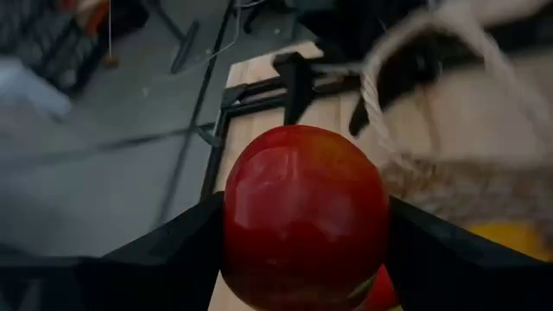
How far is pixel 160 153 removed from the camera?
2182 mm

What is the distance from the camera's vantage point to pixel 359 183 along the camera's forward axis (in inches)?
3.20

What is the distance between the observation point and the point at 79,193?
2.35m

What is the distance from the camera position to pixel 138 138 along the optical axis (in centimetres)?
240.9

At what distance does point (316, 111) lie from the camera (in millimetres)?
525

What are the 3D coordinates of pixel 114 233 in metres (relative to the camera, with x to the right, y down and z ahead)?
(-1.148, 0.527, 1.940)

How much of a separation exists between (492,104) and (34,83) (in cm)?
398.1

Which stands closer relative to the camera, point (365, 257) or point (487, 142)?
point (365, 257)

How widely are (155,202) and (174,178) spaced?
0.679 feet

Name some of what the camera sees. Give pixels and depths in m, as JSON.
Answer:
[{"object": "red apple", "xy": [302, 217], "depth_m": 0.076}]

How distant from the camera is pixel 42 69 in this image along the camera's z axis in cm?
322.2

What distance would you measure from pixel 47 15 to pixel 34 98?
3.304 ft

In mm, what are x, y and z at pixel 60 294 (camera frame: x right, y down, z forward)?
(-27, 17, 34)

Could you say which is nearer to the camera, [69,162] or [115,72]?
[69,162]

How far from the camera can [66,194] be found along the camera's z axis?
7.992 ft

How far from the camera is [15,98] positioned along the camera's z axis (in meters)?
2.90

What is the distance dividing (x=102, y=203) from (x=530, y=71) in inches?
99.42

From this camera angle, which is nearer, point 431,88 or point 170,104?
point 431,88
